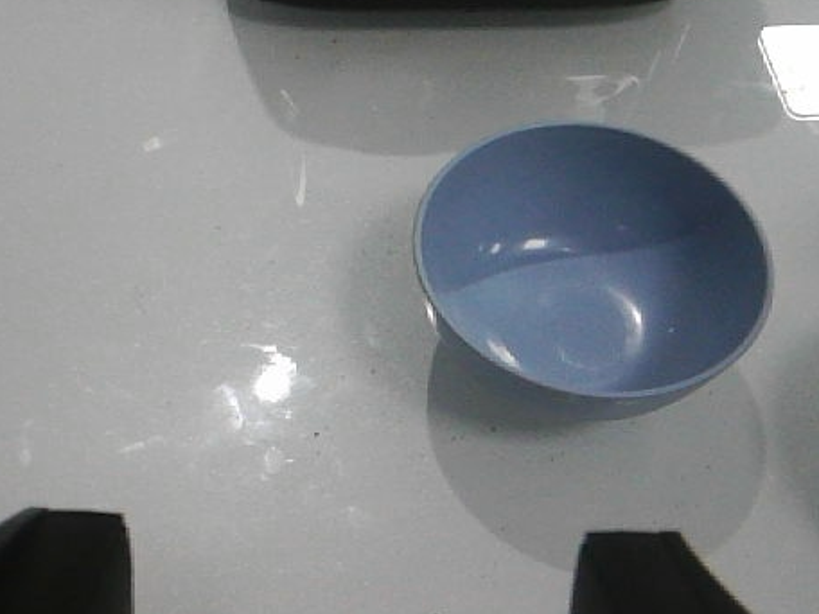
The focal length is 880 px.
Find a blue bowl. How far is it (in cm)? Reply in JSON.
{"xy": [586, 255], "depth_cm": 39.6}
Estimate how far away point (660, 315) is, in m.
0.377
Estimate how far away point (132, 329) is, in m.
0.379
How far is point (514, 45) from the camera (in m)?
0.484
